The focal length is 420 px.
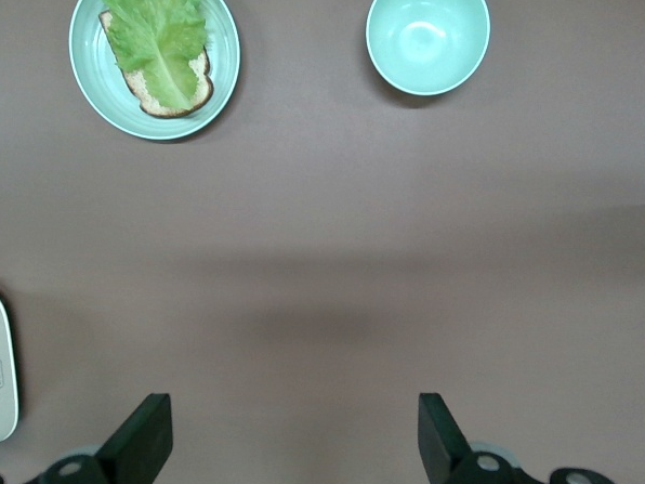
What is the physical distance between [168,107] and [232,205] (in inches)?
5.46

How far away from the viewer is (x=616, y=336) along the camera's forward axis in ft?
1.876

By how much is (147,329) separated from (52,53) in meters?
0.369

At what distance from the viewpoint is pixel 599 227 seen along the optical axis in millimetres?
546

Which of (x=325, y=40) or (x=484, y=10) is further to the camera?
(x=325, y=40)

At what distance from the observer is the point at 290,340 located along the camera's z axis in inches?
22.62

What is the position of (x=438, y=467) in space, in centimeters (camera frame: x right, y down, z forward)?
(3.4, 6.6, 12.1)

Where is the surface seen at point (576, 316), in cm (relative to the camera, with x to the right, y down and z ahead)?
(34.6, 10.2, 56.7)

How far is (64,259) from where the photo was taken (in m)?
0.557

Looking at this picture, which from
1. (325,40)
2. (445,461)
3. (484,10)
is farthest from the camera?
(325,40)

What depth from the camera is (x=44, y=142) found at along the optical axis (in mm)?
531

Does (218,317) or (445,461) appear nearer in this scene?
(445,461)

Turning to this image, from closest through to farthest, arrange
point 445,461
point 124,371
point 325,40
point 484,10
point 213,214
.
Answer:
point 445,461, point 484,10, point 325,40, point 213,214, point 124,371

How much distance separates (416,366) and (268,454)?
249 mm

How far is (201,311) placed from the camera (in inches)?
22.37

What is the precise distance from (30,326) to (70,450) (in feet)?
0.639

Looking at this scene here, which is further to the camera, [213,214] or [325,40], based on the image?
[213,214]

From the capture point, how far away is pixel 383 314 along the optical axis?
1.862 ft

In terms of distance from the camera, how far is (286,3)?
0.501m

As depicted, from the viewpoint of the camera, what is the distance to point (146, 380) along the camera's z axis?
586 millimetres

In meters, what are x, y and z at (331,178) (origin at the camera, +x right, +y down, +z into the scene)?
(0.012, -0.081, 0.537)

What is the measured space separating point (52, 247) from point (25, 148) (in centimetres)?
13.0

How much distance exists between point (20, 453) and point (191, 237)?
0.418m
